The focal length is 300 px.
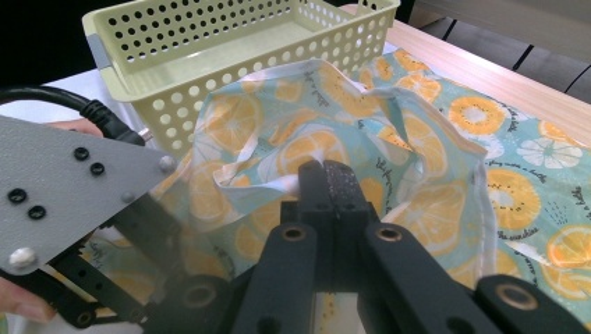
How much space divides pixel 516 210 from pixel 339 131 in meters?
0.176

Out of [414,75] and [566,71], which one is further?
[566,71]

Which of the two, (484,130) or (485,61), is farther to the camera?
(485,61)

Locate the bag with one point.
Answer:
(432,152)

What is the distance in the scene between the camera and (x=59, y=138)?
0.352ft

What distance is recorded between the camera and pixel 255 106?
0.139 meters

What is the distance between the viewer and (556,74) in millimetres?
1459

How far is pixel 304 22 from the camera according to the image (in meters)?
0.458

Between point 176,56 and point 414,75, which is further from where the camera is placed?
point 176,56

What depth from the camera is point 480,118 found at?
11.09 inches

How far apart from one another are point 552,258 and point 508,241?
26 millimetres

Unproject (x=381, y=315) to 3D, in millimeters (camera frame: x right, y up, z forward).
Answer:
(18, -31, 63)

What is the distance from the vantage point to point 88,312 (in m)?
0.142

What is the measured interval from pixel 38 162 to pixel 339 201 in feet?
0.340

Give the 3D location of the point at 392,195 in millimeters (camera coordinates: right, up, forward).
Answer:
(44, -13, 136)

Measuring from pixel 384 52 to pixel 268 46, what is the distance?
16.1 cm

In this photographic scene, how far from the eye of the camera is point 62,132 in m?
0.108

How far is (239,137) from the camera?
5.47 inches
